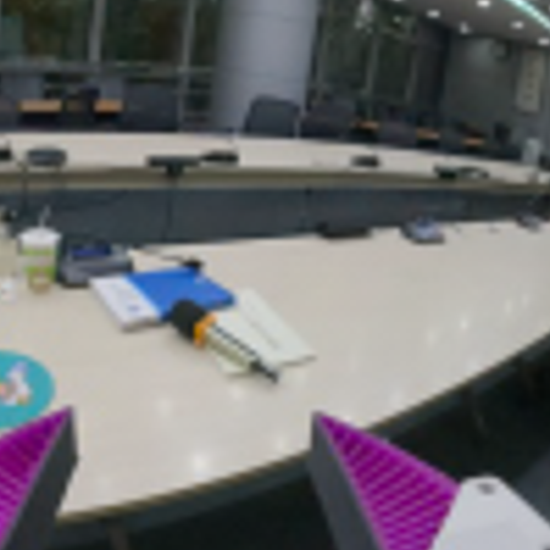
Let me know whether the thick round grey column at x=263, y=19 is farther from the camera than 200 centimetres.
yep

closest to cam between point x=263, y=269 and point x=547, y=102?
Of point x=547, y=102 and point x=263, y=269, the one nearer the lens is point x=263, y=269.

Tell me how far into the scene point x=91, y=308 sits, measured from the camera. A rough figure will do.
The distance between the lens and point x=91, y=308 is 104 centimetres.

